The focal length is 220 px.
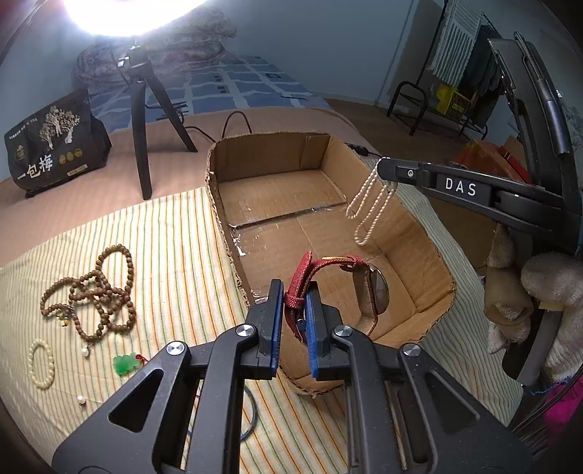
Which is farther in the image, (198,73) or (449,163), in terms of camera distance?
(449,163)

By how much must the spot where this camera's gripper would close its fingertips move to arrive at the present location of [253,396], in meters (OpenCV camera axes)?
(-0.031, 0.098, 0.011)

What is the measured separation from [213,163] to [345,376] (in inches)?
8.81

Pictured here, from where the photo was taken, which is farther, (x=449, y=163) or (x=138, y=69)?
(x=449, y=163)

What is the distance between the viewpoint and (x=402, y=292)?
0.215 meters

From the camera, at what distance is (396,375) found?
0.062m

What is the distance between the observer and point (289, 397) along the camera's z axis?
14.6cm

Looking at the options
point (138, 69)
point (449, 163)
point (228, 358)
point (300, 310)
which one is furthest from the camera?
point (449, 163)

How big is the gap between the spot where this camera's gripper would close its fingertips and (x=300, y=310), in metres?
0.023

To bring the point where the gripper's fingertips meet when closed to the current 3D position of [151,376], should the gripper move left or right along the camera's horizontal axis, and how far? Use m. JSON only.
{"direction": "left", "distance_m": 0.046}

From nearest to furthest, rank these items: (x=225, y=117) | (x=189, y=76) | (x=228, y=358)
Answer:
1. (x=228, y=358)
2. (x=225, y=117)
3. (x=189, y=76)

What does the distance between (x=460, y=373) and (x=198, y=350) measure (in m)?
0.277

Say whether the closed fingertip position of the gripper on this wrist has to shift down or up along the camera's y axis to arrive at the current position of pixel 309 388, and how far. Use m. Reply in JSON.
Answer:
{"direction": "down", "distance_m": 0.057}

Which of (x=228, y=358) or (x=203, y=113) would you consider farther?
(x=203, y=113)

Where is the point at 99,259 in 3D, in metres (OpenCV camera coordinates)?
(-0.211, 0.032, 0.178)

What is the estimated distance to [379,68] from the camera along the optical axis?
4.775 feet

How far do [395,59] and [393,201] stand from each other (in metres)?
2.036

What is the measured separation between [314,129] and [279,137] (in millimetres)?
198

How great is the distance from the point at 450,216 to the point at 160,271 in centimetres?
118.0

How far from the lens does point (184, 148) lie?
330 mm

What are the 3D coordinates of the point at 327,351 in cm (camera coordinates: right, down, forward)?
(1.3, 4.4, 7.3)

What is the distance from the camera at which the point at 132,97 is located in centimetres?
18.7

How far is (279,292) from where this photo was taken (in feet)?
0.362

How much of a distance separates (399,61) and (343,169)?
2.019 metres

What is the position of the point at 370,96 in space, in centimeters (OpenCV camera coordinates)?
(71.0, -121.0, 168.0)

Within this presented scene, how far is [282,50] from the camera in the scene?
117.7cm

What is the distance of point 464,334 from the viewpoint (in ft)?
0.650
